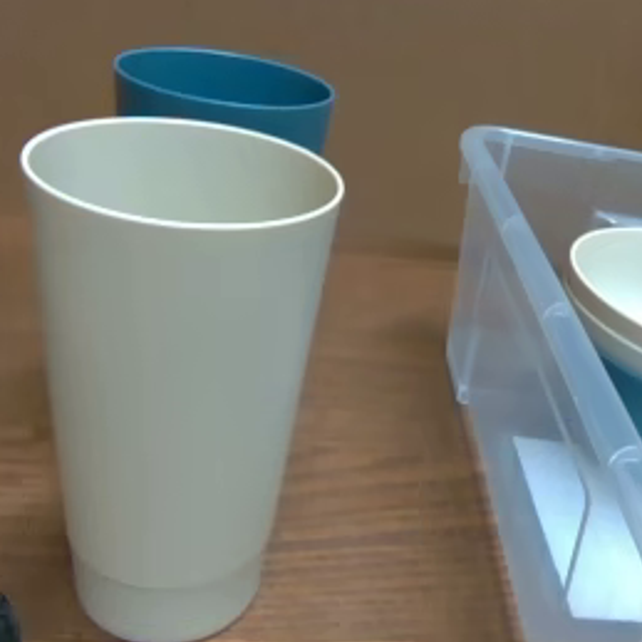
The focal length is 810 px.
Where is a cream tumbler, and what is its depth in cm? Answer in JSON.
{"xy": [140, 288], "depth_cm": 20.4}
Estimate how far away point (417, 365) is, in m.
0.489
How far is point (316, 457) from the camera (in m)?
0.395
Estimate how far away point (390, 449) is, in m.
0.412
